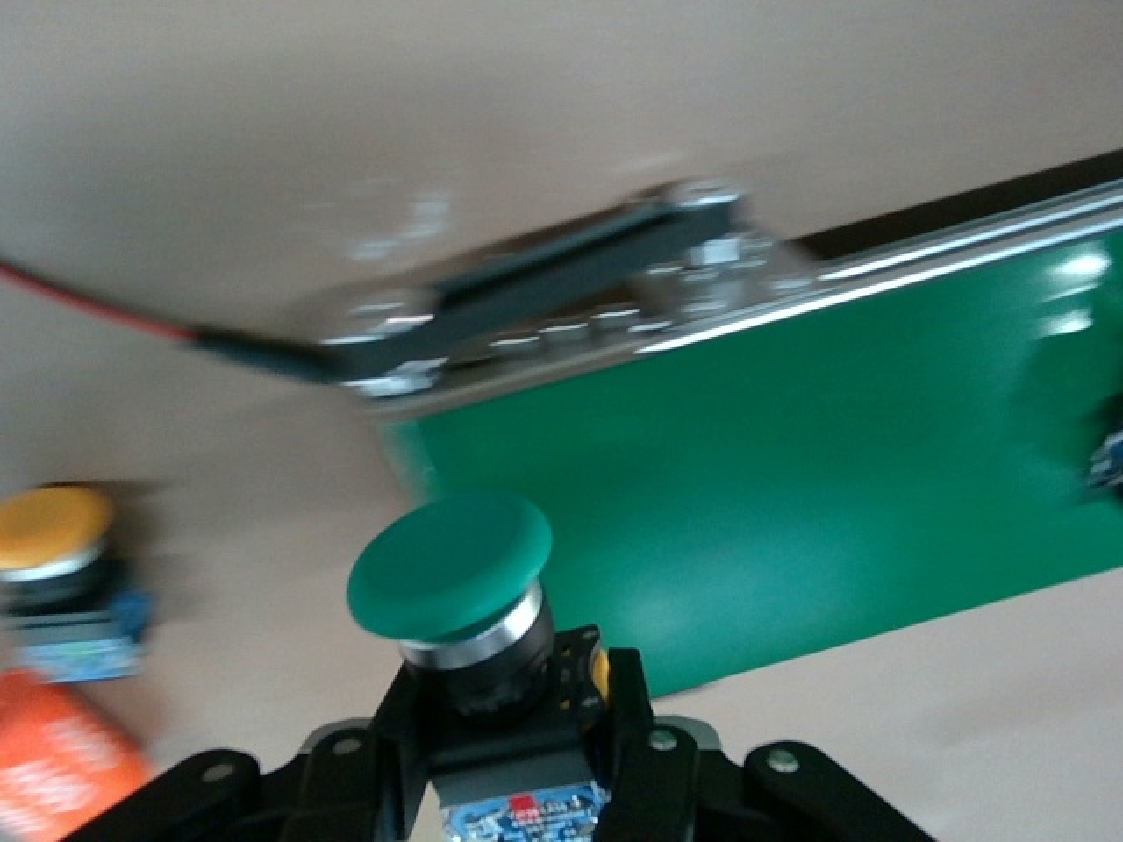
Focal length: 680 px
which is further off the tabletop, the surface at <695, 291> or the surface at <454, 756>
The one that's higher is the surface at <454, 756>.

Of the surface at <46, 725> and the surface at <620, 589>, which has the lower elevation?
The one that's lower is the surface at <46, 725>.

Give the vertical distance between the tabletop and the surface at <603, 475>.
The surface at <603, 475> is 6.9 centimeters above the tabletop.

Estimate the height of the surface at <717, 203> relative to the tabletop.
Relative to the tabletop, the height of the surface at <717, 203> is 3.8 centimeters.

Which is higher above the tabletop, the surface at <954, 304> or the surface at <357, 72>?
The one that's higher is the surface at <954, 304>.

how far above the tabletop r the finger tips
The tool tip's height over the tabletop is 12.6 centimeters.

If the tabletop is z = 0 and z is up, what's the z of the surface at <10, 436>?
Relative to the tabletop, the height of the surface at <10, 436> is 0.0 centimeters.

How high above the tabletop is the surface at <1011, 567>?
Measured up from the tabletop, the surface at <1011, 567> is at 7.5 centimeters.

